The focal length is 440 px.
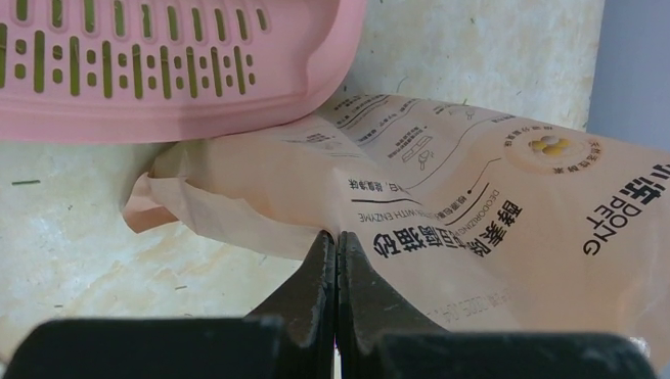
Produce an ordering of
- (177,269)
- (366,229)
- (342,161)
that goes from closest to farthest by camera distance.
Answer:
(366,229), (342,161), (177,269)

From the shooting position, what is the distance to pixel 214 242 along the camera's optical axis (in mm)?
357

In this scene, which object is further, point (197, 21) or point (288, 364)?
point (197, 21)

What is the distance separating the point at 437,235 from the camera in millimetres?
178

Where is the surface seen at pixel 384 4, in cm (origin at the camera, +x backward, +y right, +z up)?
(-39.6, 4.4, 16.7)

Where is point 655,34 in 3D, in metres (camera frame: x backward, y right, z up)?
(-0.661, 0.489, 0.237)

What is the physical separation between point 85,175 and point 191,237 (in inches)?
3.54

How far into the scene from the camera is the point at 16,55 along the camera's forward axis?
17.8cm

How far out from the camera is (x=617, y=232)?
7.58 inches

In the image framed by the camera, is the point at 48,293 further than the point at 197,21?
Yes

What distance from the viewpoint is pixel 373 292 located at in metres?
0.093

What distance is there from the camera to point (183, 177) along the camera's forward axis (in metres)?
0.249

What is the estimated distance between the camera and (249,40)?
9.31 inches

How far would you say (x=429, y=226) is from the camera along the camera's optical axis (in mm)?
179

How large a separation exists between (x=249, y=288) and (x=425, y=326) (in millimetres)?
332

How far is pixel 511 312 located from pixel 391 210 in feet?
0.204

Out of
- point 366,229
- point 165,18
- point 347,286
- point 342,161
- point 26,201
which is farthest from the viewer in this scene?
point 26,201

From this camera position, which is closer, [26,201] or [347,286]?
[347,286]

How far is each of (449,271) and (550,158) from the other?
101 mm

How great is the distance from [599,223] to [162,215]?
0.867ft

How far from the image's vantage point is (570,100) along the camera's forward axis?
648 millimetres

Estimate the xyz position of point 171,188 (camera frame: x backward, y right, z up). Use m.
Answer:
(-0.254, -0.094, 0.001)
